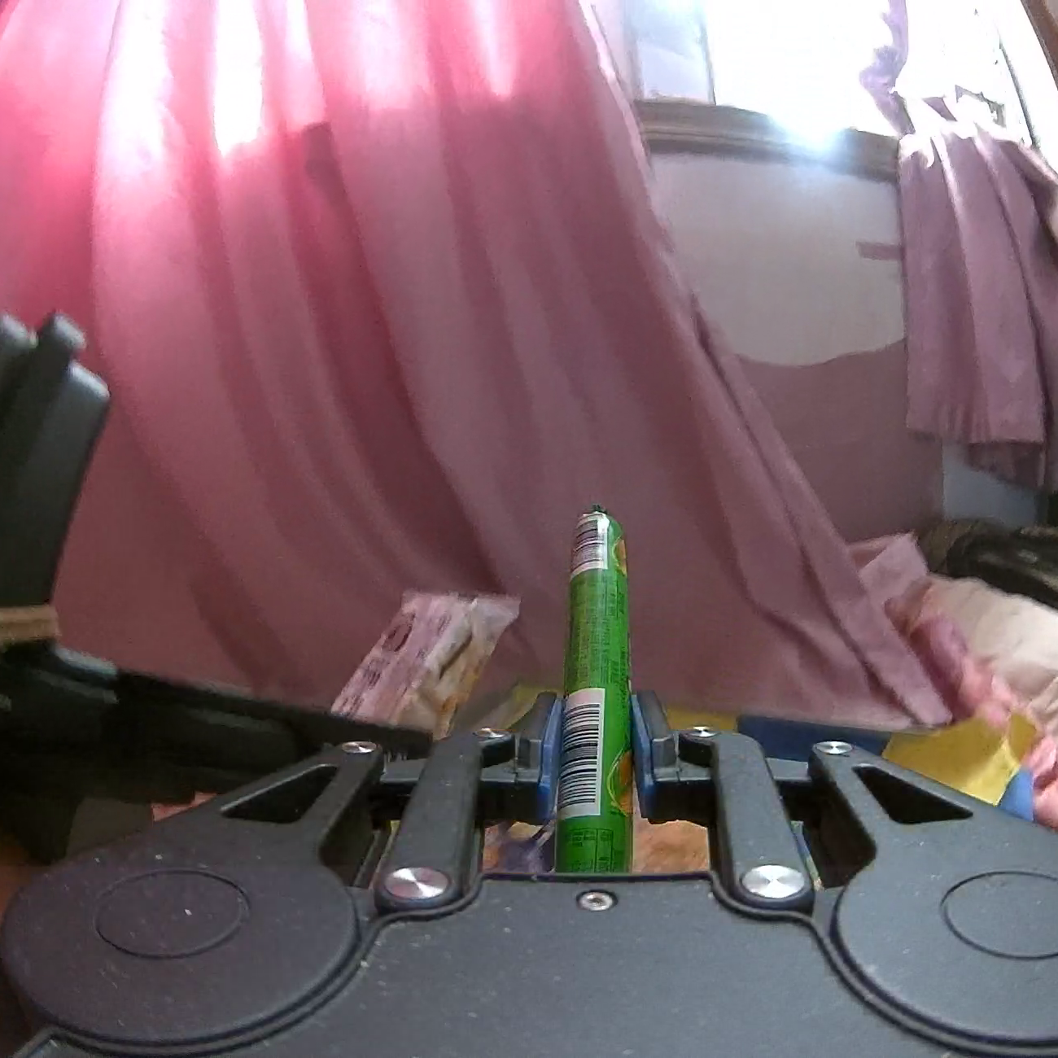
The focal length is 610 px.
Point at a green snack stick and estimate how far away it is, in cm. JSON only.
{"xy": [596, 652], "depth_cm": 14.2}
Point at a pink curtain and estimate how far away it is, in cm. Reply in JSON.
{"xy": [362, 343], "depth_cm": 49.9}
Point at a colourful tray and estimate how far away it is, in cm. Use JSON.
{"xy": [948, 754], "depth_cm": 29.2}
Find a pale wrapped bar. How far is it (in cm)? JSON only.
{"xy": [427, 660], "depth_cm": 22.6}
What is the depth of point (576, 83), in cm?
41.7
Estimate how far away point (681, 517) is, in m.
0.530
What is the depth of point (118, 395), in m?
0.412
